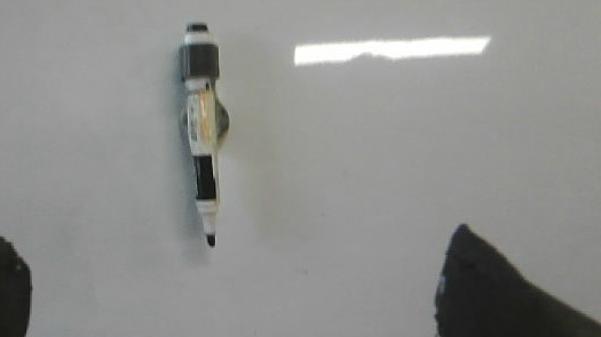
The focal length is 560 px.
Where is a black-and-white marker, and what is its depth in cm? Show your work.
Location: (202, 134)
Edge pixels: (196, 23), (212, 246)
Span in the image = sqrt((212 - 196)^2 + (246 - 23)^2) = 224 px
Physical span ≈ 13.5 cm
Depth = focal length * physical span / span in the image = 560 * 13.5 / 224 = 33.8 cm
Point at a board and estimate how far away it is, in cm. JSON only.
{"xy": [41, 42], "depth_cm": 36.0}
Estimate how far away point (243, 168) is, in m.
0.361
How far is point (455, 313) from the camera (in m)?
0.096
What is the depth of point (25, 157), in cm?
36.7
